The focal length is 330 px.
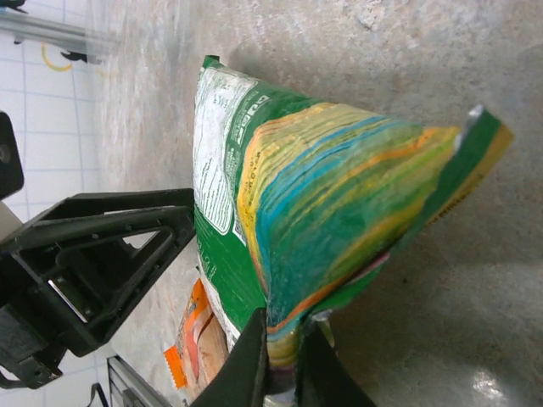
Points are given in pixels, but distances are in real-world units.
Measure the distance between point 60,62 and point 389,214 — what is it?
933 millimetres

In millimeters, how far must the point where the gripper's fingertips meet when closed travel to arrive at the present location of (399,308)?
37

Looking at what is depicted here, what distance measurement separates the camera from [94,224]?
15.9 cm

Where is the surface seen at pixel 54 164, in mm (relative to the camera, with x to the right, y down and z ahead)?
(-476, -86, 711)

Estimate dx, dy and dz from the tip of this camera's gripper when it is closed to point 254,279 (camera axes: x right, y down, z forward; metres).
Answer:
(-0.008, -0.010, 0.012)

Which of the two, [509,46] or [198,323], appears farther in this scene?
[198,323]

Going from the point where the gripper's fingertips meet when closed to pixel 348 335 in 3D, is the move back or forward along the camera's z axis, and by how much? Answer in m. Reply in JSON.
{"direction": "forward", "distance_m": 0.025}

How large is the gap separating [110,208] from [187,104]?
90 millimetres

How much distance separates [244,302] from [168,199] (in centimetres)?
10.9

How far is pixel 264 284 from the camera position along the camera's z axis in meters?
0.084

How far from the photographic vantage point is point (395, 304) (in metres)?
0.102

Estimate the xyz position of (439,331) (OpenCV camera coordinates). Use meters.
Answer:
(0.046, 0.035, 0.091)

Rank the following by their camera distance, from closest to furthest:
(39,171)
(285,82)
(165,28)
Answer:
1. (285,82)
2. (165,28)
3. (39,171)

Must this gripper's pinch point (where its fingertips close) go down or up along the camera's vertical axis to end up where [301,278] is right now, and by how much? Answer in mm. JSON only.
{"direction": "up", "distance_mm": 18}

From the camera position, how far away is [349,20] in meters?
0.111

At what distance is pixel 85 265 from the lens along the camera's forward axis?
165 millimetres

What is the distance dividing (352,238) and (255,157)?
3.4 centimetres

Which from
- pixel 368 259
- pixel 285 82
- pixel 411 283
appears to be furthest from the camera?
pixel 285 82

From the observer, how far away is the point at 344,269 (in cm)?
7.1

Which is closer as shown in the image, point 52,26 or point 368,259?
point 368,259

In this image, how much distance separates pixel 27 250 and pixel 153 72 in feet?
0.707

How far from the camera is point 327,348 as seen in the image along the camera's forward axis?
6.8cm

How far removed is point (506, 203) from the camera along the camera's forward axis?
0.076 m

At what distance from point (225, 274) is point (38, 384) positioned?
11.3cm

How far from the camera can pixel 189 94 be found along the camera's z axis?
0.235 m

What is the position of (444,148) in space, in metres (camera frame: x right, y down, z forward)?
(0.033, -0.011, 0.064)

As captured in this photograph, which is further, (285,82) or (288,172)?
(285,82)
